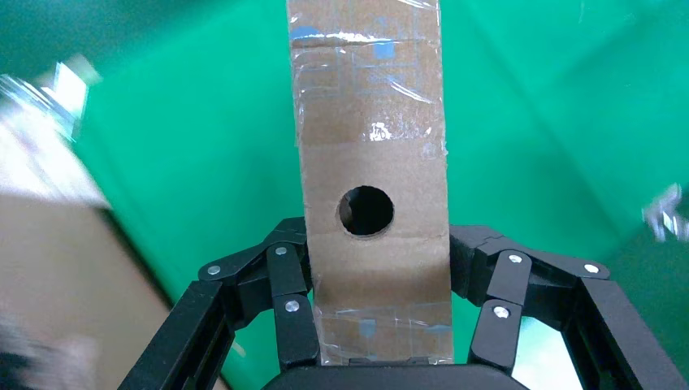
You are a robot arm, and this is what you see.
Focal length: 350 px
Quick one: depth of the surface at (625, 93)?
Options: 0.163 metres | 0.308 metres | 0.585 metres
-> 0.585 metres
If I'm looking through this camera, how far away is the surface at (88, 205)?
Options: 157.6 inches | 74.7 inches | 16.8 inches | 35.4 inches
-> 16.8 inches
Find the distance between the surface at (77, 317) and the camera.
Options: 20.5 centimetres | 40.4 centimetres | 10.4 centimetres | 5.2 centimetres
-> 40.4 centimetres
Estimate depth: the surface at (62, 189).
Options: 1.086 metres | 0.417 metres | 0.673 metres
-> 0.417 metres
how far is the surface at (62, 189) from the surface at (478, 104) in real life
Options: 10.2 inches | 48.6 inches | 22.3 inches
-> 22.3 inches
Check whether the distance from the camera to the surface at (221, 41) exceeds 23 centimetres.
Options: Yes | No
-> Yes
